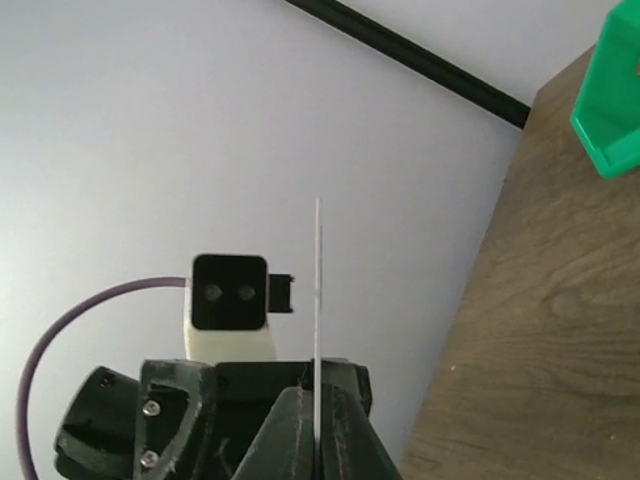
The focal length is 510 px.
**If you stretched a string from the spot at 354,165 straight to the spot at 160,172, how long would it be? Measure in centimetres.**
30.2 cm

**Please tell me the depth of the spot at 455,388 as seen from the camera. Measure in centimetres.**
62.9 cm

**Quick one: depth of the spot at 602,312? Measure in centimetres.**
44.6 cm

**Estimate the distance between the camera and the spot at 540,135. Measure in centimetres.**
75.9 cm

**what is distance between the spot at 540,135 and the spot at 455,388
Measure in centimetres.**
39.5 cm

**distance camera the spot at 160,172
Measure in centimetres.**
75.7 cm

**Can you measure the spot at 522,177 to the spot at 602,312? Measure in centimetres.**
34.2 cm

